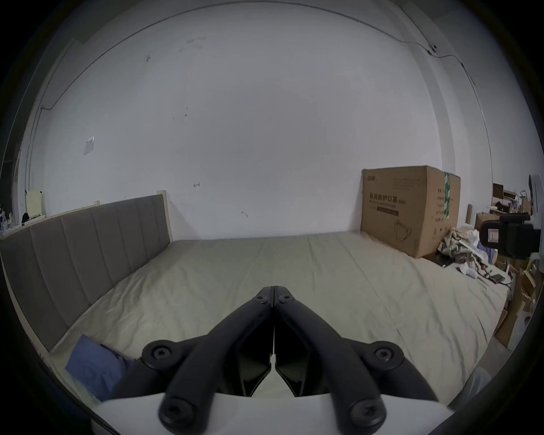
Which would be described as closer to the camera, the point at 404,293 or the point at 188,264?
the point at 404,293

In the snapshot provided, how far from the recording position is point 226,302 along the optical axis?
455mm

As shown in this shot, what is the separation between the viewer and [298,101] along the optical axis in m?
0.947

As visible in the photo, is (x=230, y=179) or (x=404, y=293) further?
(x=230, y=179)

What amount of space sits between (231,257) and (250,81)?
120.9 cm

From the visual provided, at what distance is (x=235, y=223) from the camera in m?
1.106

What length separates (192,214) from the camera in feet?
3.498

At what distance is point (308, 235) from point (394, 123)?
129.6cm

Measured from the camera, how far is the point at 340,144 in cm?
104.2

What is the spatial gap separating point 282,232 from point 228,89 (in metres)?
1.138

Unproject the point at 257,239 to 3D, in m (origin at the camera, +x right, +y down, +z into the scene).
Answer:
(-0.098, 0.143, 1.059)

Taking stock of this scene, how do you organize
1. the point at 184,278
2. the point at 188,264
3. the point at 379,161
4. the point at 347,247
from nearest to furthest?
the point at 184,278
the point at 188,264
the point at 347,247
the point at 379,161

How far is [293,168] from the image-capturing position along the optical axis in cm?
106.3

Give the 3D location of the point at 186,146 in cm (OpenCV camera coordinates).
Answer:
(-61.1, -50.9, 96.4)

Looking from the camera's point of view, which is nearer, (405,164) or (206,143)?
(206,143)

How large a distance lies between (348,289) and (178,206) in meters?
1.151

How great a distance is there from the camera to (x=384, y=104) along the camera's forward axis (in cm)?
96.0

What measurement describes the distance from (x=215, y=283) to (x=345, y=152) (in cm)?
117.8

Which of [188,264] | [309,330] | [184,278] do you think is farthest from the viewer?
[188,264]

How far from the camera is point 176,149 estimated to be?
962 millimetres

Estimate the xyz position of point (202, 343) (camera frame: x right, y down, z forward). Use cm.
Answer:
(-2.9, 5.3, 4.9)

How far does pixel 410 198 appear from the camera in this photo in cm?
66.4

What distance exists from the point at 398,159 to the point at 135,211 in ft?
6.489
